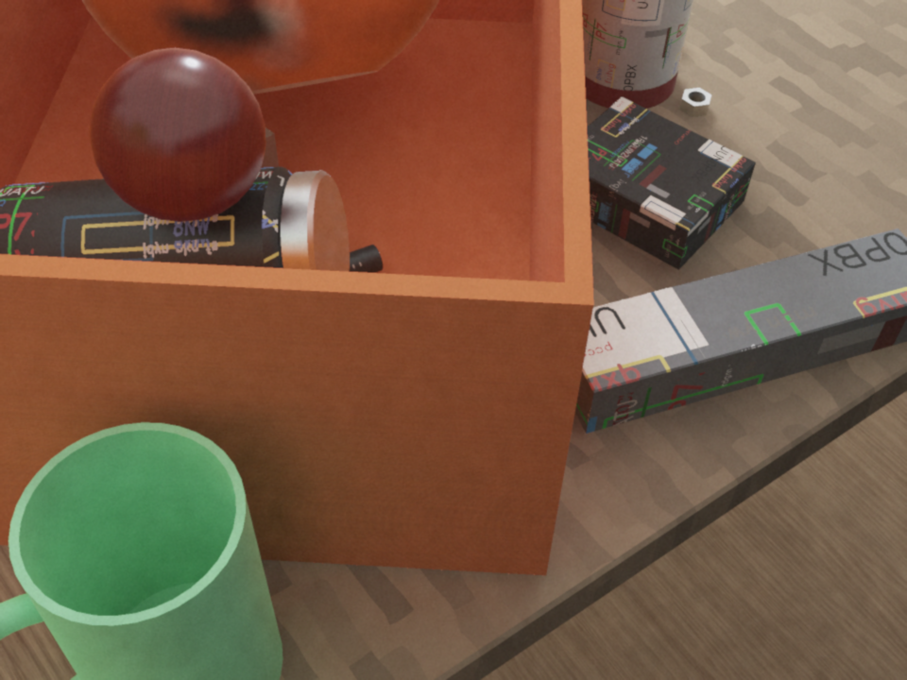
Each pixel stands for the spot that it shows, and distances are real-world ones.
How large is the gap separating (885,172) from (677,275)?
15.4 cm

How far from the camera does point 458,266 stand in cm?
56.1

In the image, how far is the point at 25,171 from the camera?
602 mm

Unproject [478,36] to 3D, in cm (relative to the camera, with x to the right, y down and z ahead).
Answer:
(1.6, -19.3, 69.0)

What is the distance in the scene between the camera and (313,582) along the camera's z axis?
450 mm

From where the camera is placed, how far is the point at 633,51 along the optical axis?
0.619 m

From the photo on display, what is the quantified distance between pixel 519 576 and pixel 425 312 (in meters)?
0.169

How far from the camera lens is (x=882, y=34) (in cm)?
70.6

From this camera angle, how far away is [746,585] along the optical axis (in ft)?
4.491

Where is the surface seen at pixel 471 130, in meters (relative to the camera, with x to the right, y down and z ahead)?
(0.011, -0.122, 0.631)

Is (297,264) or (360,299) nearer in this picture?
(360,299)

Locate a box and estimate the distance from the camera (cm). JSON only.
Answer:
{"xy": [743, 329], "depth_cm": 49.9}

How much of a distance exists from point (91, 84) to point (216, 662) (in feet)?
1.366

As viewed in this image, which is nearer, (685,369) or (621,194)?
(685,369)

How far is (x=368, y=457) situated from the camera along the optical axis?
1.284ft

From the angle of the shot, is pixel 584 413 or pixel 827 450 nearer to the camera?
pixel 584 413

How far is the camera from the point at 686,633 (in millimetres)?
1326

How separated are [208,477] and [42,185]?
182 millimetres
